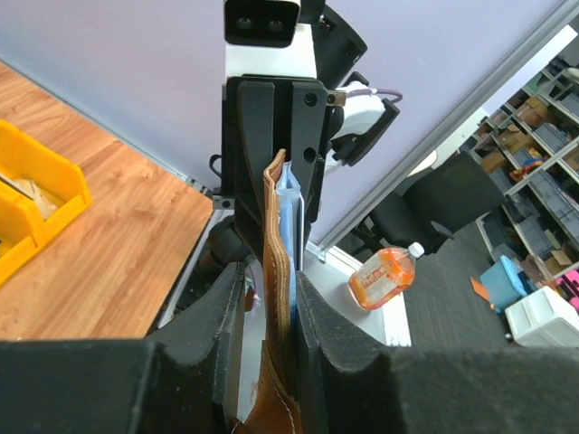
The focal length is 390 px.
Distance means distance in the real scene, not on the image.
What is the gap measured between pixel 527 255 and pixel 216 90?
14.470 feet

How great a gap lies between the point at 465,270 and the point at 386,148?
11.771 feet

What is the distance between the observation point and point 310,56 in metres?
0.24

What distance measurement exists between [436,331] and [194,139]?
2549 millimetres

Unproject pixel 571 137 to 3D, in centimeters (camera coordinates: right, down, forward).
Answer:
(342.5, -96.2, 487.9)

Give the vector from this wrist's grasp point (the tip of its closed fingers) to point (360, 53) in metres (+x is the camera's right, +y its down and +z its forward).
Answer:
(0.062, -0.147, 0.159)

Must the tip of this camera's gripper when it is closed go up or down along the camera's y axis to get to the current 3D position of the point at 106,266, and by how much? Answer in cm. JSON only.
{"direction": "down", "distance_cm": 6.0}

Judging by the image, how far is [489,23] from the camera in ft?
2.38

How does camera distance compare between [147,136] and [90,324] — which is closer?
[90,324]

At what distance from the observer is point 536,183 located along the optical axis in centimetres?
483.2

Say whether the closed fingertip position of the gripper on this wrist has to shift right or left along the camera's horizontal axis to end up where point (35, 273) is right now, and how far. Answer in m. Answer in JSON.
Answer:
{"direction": "left", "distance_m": 0.357}

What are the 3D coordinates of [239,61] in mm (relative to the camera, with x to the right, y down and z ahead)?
(-31, -94, 237)

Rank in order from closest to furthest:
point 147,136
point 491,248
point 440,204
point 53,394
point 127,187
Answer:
point 53,394, point 127,187, point 147,136, point 440,204, point 491,248

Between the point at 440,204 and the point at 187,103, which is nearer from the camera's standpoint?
the point at 187,103

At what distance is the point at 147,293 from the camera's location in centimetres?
63.2

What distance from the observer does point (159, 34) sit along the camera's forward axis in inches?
31.44

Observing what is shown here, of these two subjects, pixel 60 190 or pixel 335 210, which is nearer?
pixel 60 190

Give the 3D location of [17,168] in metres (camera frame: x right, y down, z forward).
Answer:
(-0.448, -0.080, 0.618)

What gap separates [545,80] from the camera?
5.79 m

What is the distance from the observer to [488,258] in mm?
4744

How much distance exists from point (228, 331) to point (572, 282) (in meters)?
4.67

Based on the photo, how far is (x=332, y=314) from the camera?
94 millimetres

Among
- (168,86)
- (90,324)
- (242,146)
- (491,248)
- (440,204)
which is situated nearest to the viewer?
(242,146)

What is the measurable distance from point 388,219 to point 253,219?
2.36m

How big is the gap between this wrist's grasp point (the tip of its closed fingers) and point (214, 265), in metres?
0.56

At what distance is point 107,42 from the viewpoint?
0.82 m

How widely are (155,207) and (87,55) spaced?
0.39 m
